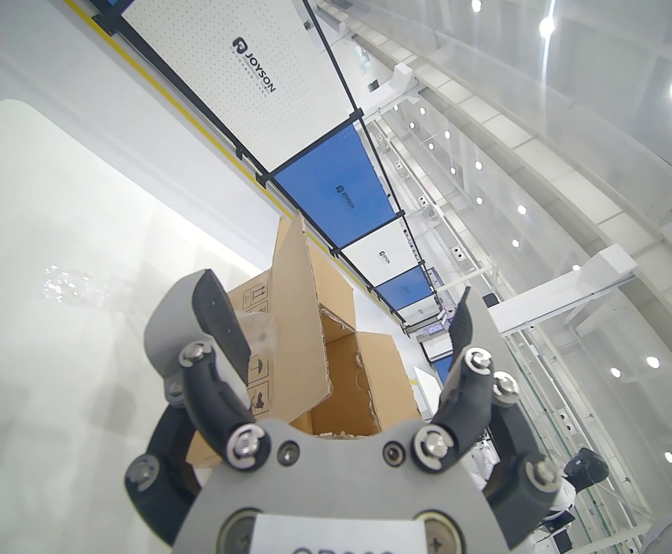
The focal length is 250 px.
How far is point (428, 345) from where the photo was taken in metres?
7.350

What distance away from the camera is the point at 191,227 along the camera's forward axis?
504 millimetres

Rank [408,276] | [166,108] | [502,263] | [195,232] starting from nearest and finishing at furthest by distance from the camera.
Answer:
1. [195,232]
2. [166,108]
3. [408,276]
4. [502,263]

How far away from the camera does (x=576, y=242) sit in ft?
21.962

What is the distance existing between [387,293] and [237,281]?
464.6 centimetres

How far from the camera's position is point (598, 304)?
649.0 centimetres

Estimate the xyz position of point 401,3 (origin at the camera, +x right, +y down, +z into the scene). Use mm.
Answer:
(2076, -9704, 8144)

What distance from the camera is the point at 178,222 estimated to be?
18.82 inches

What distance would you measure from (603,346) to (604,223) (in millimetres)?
3566

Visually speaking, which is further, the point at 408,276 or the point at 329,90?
the point at 408,276

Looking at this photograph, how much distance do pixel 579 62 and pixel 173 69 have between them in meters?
8.400

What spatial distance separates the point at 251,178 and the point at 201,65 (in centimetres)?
89.6

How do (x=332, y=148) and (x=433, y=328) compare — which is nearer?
(x=332, y=148)

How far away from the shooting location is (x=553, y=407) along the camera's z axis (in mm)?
6848

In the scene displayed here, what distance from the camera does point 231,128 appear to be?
81.98 inches

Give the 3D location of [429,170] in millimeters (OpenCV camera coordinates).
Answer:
(3324, -4080, 9489)

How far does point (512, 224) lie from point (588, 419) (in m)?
6.157

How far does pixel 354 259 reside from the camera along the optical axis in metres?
3.942

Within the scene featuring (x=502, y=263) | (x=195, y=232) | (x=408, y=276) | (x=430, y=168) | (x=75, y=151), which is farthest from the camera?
(x=430, y=168)

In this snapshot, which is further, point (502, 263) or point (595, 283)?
point (502, 263)

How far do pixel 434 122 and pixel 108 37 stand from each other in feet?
33.518

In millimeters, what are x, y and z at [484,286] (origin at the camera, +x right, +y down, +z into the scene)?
(4582, 300, 8010)

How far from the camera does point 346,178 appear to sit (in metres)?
2.758
